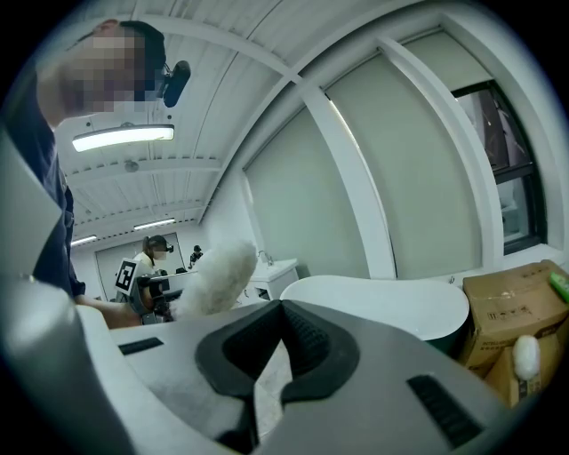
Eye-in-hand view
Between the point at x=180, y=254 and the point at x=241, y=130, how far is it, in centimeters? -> 448.8 cm
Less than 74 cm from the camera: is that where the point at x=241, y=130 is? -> no
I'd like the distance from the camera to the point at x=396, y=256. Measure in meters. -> 0.947 m
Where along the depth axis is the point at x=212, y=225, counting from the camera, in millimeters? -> 3658 mm
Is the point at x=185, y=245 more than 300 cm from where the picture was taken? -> yes
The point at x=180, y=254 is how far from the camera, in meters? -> 4.000 m
